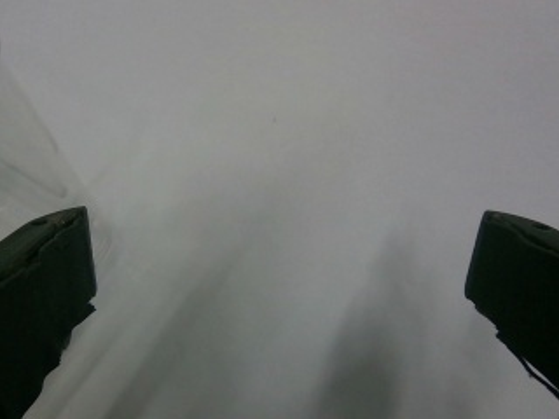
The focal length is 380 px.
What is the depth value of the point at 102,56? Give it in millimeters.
173 millimeters
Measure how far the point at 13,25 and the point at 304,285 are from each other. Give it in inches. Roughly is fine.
8 inches
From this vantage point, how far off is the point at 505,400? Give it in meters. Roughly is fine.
0.12 meters
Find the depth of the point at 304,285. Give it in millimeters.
130 millimeters
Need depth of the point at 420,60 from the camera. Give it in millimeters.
189 millimeters
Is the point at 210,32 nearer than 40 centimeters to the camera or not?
Yes
